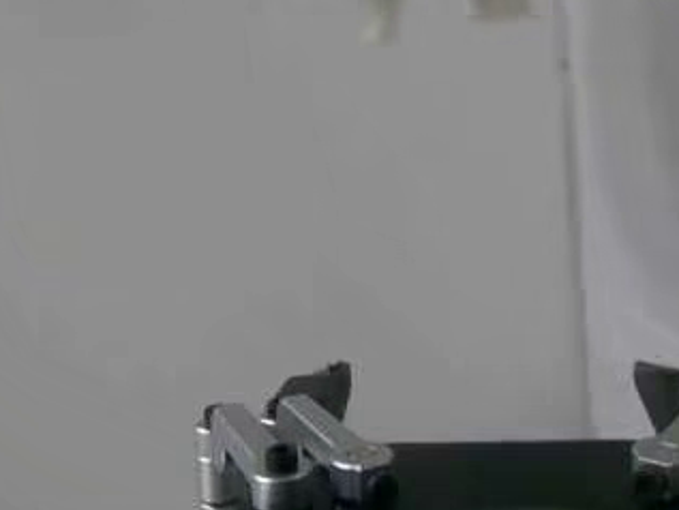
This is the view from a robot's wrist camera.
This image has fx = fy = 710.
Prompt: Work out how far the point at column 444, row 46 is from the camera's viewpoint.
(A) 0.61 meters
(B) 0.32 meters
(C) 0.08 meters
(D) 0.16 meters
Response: (A)

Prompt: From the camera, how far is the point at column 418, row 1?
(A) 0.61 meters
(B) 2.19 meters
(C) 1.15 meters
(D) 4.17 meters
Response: (A)

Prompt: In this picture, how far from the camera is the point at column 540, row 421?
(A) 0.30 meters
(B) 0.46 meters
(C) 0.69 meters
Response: (C)

